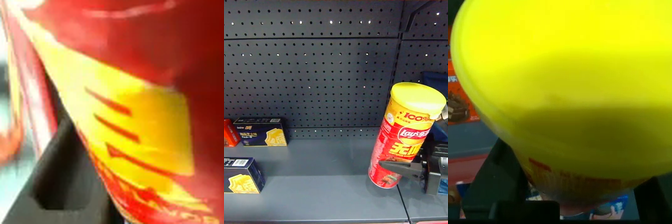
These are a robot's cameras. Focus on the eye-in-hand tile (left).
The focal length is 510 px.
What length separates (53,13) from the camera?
5.2 cm

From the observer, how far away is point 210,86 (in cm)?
5.1

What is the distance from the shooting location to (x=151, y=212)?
0.080m

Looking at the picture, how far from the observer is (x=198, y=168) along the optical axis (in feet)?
0.209

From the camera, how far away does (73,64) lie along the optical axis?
58mm

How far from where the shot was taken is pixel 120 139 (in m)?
0.066

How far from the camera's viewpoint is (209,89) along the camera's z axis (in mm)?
51
